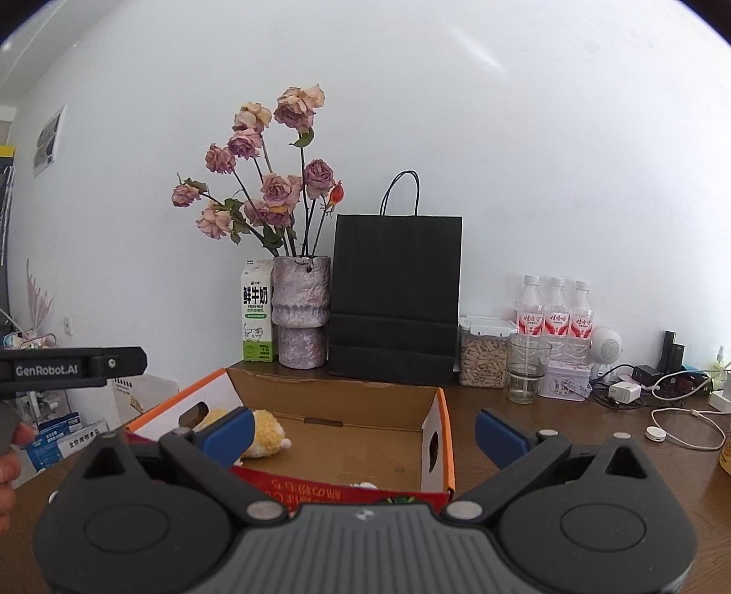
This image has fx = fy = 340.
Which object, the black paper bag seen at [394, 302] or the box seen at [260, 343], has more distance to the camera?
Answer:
The box
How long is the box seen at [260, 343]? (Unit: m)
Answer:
0.229 m
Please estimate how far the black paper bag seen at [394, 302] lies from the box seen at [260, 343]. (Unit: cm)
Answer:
32.5 cm
